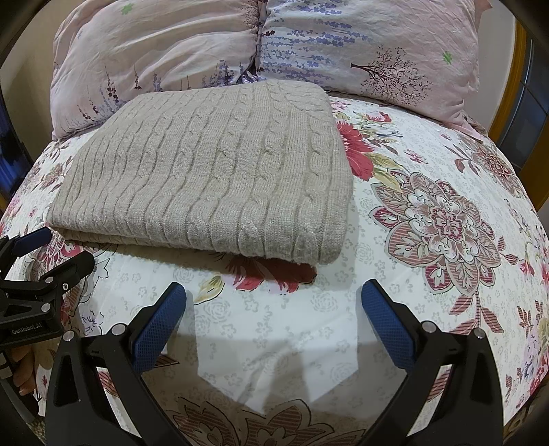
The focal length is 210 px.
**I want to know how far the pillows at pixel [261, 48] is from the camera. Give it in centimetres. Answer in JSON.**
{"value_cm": 25.2}

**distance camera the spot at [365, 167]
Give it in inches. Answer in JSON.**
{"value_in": 6.8}

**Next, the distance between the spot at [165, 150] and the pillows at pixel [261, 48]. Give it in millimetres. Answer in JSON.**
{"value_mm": 270}

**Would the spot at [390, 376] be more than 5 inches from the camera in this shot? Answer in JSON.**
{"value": false}

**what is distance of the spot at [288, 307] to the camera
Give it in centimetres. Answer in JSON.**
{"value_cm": 10.3}

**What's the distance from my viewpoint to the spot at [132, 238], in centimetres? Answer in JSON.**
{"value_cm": 11.4}

